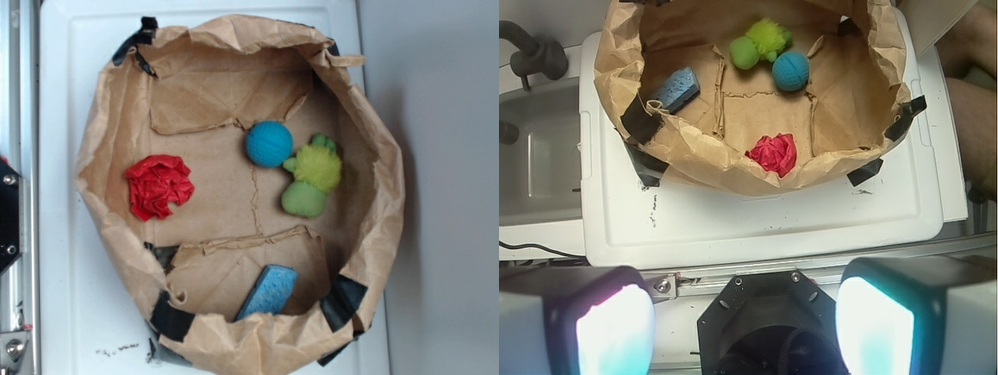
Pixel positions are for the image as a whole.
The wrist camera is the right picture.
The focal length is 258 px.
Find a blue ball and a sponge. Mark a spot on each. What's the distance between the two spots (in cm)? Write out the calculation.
Blue ball: pixel (791, 72), depth: about 26.6 cm
Sponge: pixel (676, 88), depth: about 28.3 cm
Difference in the image plane: about 12.5 cm
Depth difference = 28.3 - 26.6 = 1.7 cm
Straight-line distance = sqrt(difference in the image plane^2 + depth difference^2) = sqrt(12.5^2 + 1.7^2) = 12.6 cm
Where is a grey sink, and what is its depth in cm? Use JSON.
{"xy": [533, 156], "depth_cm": 33.5}
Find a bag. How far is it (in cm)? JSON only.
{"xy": [693, 156], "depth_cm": 17.5}
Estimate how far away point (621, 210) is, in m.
0.30
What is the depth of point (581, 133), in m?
0.31
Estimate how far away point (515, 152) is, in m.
0.34
